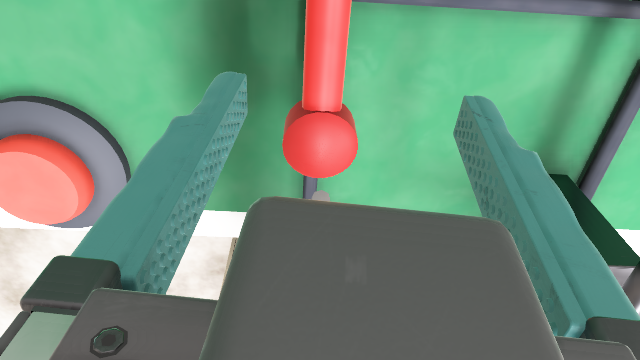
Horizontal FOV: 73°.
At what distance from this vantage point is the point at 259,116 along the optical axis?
1.303 feet

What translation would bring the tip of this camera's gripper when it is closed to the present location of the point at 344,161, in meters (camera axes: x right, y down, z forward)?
(0.005, 0.016, 0.142)

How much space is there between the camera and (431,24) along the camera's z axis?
35.3 cm

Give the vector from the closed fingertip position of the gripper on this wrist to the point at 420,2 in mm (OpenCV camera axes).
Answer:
(64, -105, 162)

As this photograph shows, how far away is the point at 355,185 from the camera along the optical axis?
0.443 metres

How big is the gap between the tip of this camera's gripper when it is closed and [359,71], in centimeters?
22.0

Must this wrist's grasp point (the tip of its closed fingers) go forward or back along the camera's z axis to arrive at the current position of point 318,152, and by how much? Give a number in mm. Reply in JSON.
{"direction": "forward", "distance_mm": 133}

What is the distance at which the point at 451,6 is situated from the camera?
1.087 feet

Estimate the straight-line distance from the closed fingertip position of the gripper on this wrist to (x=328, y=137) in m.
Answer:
0.130

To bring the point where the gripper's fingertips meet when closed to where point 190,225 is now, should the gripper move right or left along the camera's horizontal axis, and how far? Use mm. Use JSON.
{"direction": "left", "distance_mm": 45}

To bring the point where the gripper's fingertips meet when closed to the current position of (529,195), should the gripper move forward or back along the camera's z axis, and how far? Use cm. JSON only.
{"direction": "back", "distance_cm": 5.6}

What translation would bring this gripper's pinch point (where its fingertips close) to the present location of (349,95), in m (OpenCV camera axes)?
(0.014, -0.047, 0.221)

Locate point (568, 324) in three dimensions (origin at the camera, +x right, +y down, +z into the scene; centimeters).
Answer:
(4.6, 2.7, 8.0)

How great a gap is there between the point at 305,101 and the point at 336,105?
0.070 feet

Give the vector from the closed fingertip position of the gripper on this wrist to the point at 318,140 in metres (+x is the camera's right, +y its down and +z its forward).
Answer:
(-0.013, 0.002, 0.130)

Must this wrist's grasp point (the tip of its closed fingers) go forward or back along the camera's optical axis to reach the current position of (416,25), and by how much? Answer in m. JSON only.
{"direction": "forward", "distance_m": 0.187}

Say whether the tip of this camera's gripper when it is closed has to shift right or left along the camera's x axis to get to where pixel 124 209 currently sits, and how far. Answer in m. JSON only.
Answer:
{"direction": "left", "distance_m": 0.055}

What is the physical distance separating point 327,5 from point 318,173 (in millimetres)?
114

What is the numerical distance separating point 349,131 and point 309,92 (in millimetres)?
38

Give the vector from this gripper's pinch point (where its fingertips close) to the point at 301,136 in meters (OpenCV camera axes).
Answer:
(-0.025, -0.001, 0.130)
